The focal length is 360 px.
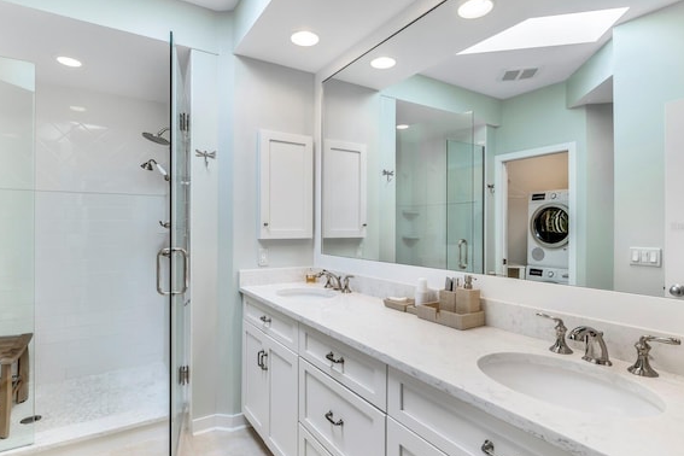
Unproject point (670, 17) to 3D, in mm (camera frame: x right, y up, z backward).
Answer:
(910, 585, -1036)

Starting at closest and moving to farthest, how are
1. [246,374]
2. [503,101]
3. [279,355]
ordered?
[503,101] → [279,355] → [246,374]

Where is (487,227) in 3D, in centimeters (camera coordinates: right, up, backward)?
(60, 0, -151)

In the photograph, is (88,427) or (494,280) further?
(88,427)

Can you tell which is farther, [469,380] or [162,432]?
[162,432]

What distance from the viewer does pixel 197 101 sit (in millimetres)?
2233

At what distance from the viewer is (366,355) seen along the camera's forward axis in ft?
4.07

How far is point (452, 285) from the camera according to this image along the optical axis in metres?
1.54

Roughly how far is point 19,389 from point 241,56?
2.52 metres

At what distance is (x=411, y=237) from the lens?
1.93 m

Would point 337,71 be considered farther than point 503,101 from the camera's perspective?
Yes

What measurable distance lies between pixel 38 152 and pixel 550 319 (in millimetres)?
3412

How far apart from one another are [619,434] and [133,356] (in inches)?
129

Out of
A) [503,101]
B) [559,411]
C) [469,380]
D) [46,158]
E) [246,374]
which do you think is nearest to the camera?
[559,411]

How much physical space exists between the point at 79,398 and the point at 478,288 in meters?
2.71

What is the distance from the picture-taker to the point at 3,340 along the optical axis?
2.28m

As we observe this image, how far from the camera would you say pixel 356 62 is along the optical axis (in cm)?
220

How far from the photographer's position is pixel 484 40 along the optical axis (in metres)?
1.57

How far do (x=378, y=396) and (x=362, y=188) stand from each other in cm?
136

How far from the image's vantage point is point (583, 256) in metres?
1.21

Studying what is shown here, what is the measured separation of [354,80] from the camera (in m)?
2.28

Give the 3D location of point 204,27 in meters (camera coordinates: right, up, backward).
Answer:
(-0.87, 1.27, -2.26)

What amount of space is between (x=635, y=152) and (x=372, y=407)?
112 centimetres
